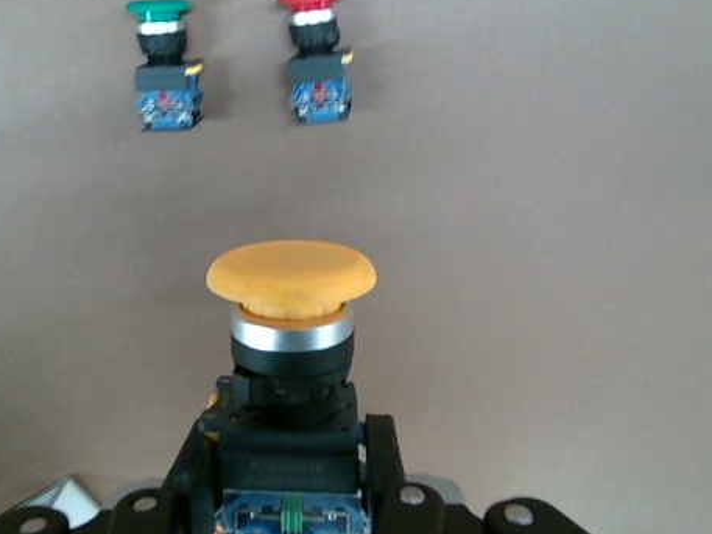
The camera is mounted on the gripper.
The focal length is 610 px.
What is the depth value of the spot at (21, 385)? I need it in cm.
roughly 48.7cm
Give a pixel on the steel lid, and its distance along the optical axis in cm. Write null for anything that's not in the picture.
null
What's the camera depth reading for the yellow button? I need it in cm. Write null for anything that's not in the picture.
roughly 13.5cm
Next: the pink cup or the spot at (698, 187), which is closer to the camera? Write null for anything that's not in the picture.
null
